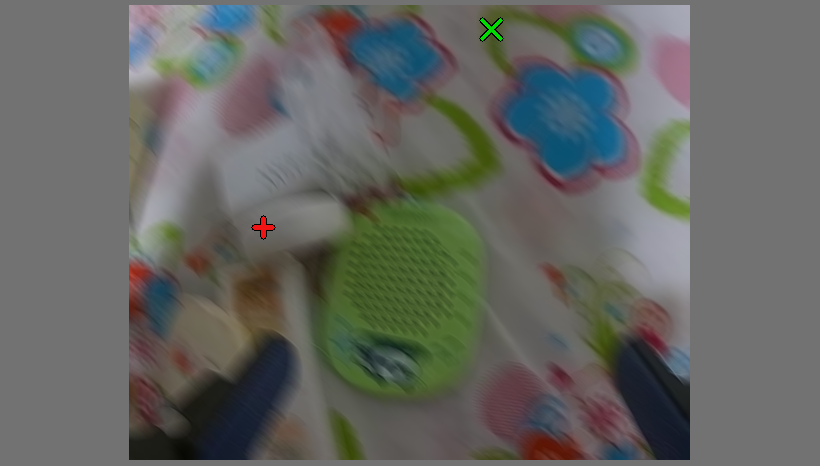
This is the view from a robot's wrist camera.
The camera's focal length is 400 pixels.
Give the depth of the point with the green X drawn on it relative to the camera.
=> That's 22.6 cm.
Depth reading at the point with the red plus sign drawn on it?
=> Roughly 17.0 cm from the viewpoint.
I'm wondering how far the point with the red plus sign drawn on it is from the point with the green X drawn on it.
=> About 18.3 cm apart.
